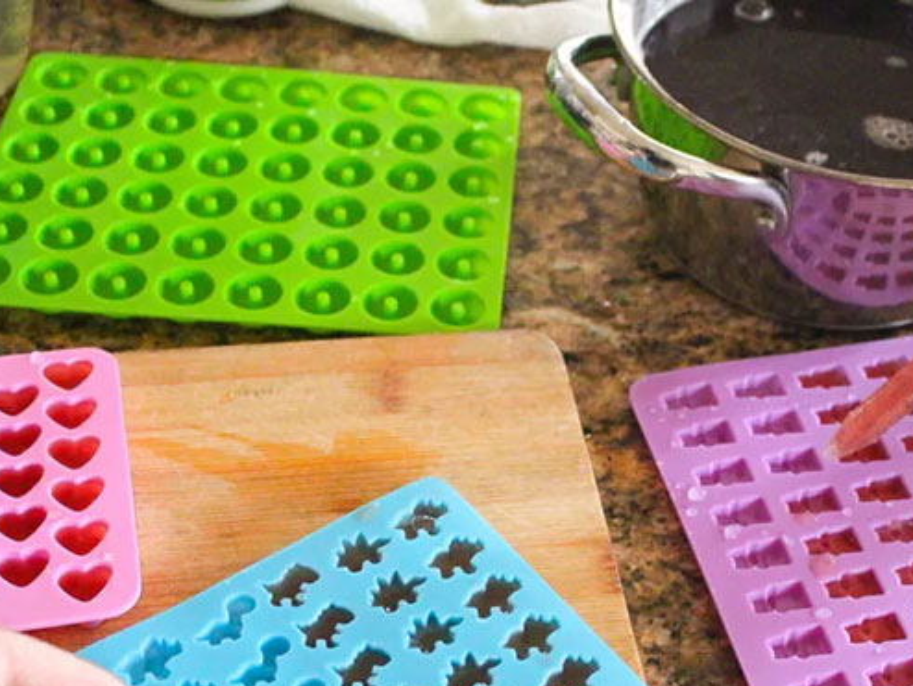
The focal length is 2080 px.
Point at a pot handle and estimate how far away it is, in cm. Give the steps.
Position in the image: (645, 145)
Opposite edges: (546, 78), (784, 206)
Apparent span = √((784 - 546)² + (206 - 78)²) = 270 px
Real span ≈ 8.6 cm
Depth = focal length · real span / apparent span = 2080 · 8.6 / 270 = 66.3 cm
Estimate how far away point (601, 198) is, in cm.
78.7
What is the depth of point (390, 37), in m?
0.843
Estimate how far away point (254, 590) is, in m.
0.624
